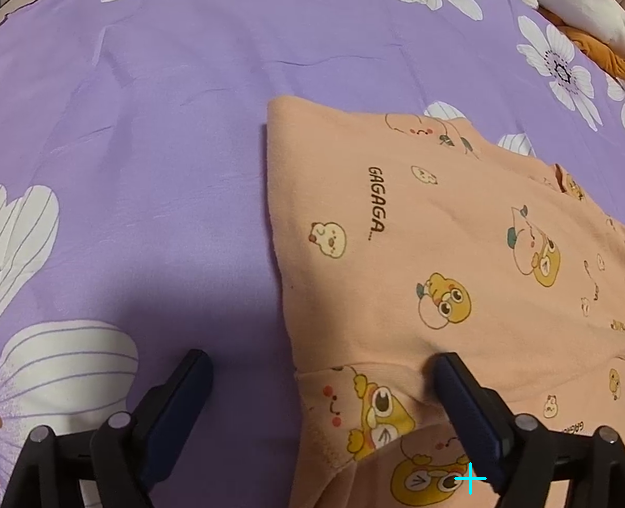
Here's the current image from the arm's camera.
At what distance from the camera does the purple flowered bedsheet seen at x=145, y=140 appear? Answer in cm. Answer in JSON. {"result_cm": 13.3}
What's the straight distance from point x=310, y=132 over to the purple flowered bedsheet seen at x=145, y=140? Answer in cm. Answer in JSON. {"result_cm": 8.1}
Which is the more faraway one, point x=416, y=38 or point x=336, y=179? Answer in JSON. {"result": "point x=416, y=38"}
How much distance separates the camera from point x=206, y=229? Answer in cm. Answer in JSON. {"result_cm": 12.2}
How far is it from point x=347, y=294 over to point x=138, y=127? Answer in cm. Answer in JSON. {"result_cm": 13.1}
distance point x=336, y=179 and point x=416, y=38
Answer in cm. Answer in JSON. {"result_cm": 24.7}
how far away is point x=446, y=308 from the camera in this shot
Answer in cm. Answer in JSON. {"result_cm": 11.2}
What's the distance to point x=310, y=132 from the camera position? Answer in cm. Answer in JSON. {"result_cm": 12.6}
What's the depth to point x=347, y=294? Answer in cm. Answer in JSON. {"result_cm": 10.2}
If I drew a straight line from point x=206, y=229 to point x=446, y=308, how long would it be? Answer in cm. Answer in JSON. {"result_cm": 9.8}
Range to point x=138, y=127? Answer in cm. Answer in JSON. {"result_cm": 13.5}
